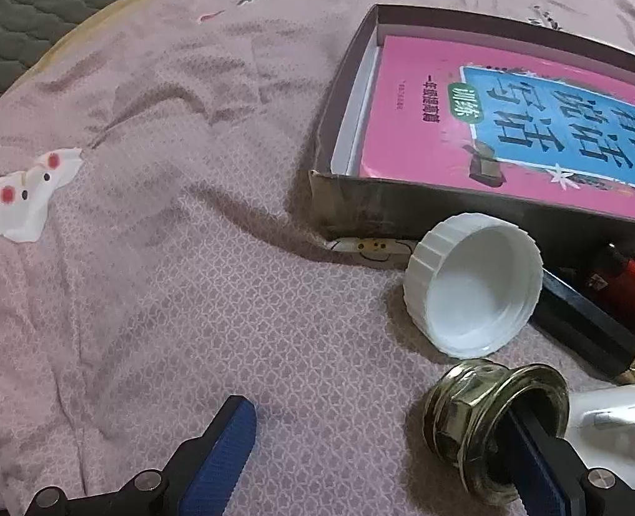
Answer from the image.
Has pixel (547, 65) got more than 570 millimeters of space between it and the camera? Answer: Nope
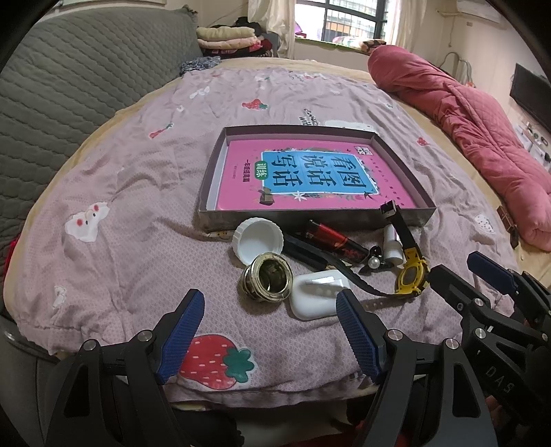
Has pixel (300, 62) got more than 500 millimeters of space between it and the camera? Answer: Yep
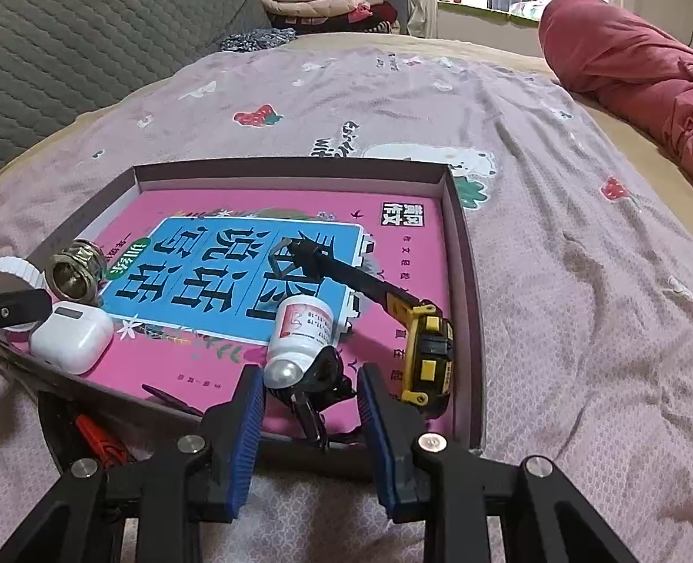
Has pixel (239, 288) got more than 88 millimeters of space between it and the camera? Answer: Yep
